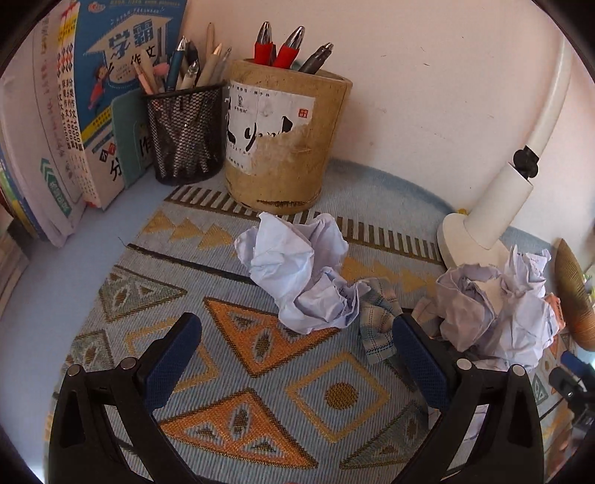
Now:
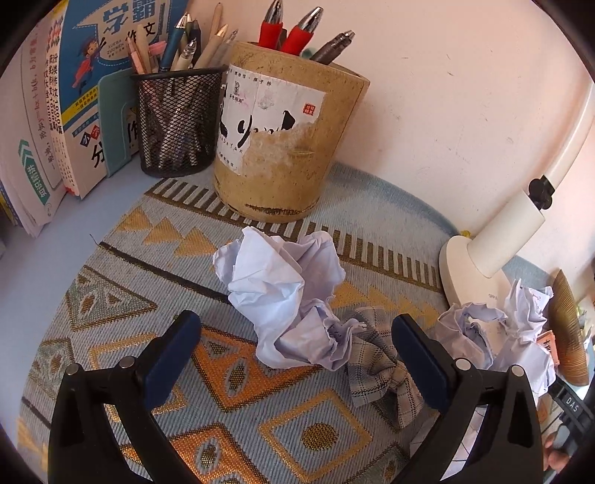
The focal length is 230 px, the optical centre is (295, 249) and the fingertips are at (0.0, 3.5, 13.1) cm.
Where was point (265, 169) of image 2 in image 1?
[272, 167]
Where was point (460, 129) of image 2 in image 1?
[442, 114]
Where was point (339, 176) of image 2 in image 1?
[337, 170]
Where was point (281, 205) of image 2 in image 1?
[288, 198]
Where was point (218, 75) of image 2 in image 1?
[219, 90]
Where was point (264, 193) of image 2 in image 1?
[272, 188]
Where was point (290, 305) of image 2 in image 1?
[304, 274]
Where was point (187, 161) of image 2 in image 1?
[199, 169]
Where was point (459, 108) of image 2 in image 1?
[438, 94]
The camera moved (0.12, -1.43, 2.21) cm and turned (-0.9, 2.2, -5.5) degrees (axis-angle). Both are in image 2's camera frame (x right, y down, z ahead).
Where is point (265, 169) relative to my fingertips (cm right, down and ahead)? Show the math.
Same point in image 1: (272, 167)
Lens distortion: small
Corrected for the turn = (272, 167) rotated by (0.9, -2.2, 5.5) degrees = (271, 160)
Parallax in y = 160 - 169 = -9 px, too small to triangulate
Estimated depth ~ 14.0 cm
Right of the camera = (x - centre x) * depth / focal length = (265 - 295) * 14.0 / 230 = -1.8 cm
Down from the camera = (y - centre y) * depth / focal length = (169 - 249) * 14.0 / 230 = -4.9 cm
Offset = (right, down, depth) - fingertips = (-1.8, -4.9, 14.0) - (0.0, 3.5, 13.1) = (-1.8, -8.4, 0.9) cm
Between the fingers? no
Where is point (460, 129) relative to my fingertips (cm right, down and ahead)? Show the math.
Same point in image 1: (442, 114)
Lens distortion: significant, but it mostly cancels in the depth
Corrected for the turn = (442, 114) rotated by (0.9, -2.2, 5.5) degrees = (443, 127)
Parallax in x = 443 - 460 = -17 px
Pixels from centre = 443 - 295 = 148 px
Depth = (focal length * move right - pixels from centre * move ahead) / parallax = (230 * 0.12 - 148 * 2.21) / (-17) = (27.6 - 327.08) / (-17) = -299.48 / (-17) = 17.6 cm
Right of the camera ~ 18.0 cm
Down from the camera ~ -13.1 cm
Offset = (right, down, depth) - fingertips = (18.0, -13.1, 17.6) - (0.0, 3.5, 13.1) = (18.0, -16.6, 4.5) cm
Between the fingers? no
